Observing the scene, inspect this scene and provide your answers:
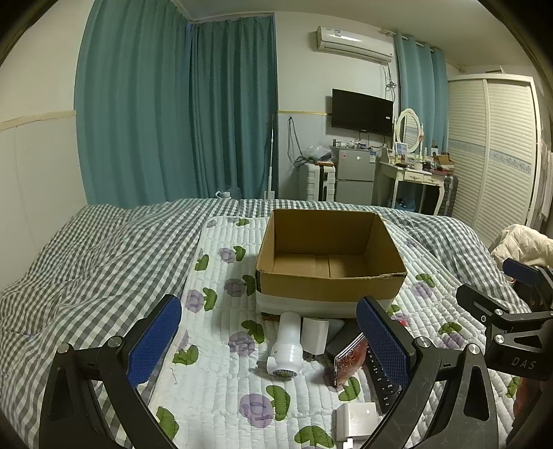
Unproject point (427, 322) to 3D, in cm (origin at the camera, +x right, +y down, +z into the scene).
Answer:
(28.1, 15.3, 27.6)

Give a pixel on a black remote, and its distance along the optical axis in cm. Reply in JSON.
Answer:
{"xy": [378, 375], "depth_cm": 22.3}

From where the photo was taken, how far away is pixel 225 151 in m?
2.147

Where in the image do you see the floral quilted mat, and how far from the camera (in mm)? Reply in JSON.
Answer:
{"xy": [221, 390], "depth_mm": 209}

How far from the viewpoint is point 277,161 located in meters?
2.147

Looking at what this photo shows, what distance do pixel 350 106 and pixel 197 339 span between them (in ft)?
7.647

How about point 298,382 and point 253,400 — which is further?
point 298,382

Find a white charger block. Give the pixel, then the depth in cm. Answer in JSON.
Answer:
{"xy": [314, 335], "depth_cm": 27.5}

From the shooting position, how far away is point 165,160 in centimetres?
148.5

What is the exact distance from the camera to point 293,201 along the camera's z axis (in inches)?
27.00

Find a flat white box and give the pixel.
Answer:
[355, 416]

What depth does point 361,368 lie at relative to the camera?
0.824 feet

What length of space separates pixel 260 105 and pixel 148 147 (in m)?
1.274

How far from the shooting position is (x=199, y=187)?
7.388 feet

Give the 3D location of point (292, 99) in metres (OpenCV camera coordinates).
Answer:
(0.248, -1.410, 1.864)

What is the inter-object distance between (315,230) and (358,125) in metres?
2.039

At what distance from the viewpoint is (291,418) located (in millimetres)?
184

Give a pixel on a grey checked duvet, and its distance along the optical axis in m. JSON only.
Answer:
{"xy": [86, 262], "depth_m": 0.422}

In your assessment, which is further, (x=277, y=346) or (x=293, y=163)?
(x=293, y=163)

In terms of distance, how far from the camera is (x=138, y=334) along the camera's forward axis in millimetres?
67

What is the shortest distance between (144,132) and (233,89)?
120.5cm

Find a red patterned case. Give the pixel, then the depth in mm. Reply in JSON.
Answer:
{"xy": [350, 357], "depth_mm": 225}

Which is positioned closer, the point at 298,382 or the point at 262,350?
the point at 298,382
